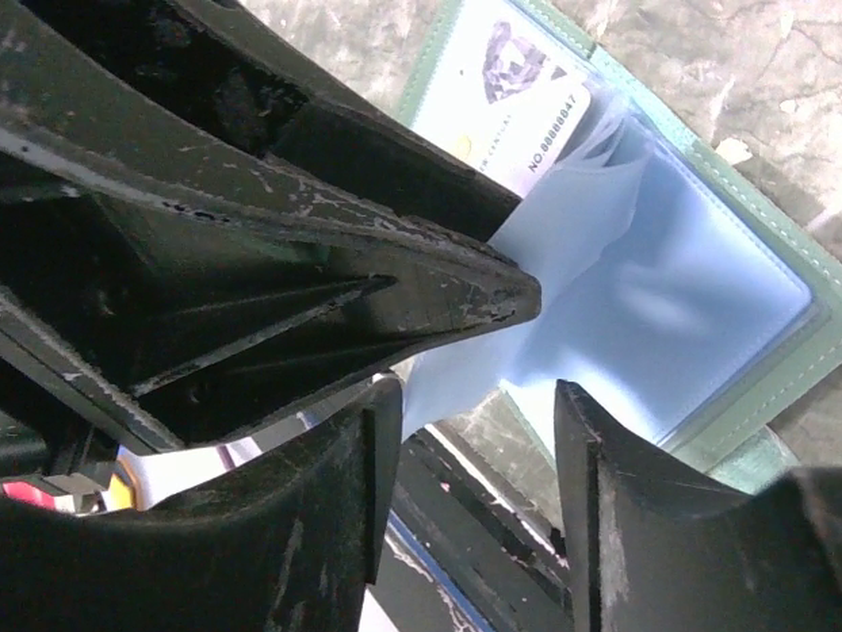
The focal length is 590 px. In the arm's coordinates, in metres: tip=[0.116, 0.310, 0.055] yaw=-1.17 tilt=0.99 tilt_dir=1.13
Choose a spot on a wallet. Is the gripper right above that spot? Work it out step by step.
Wallet: at (707, 311)
Spot straight below the gripper: (575, 366)
Offset right in the picture ≈ 0.039 m
Offset up in the picture ≈ 0.020 m
Picture right, in the arm's axes = (cos(yaw), sin(yaw)) = (cos(-1.17), sin(-1.17)) = (0.390, -0.921)
Picture up, in the arm's axes = (-sin(yaw), cos(yaw)) = (0.921, 0.390)
Move = offset right · picture right + offset up · picture up = 0.039 · (0.390, -0.921) + 0.020 · (0.921, 0.390) = (0.034, -0.028) m
Goal = tip + move = (0.116, 0.310) + (0.034, -0.028) = (0.150, 0.282) m
Distance to move = √(0.034² + (-0.028)²) = 0.044 m
Lined up (within 0.02 m)? 0.044 ≥ 0.02, so no
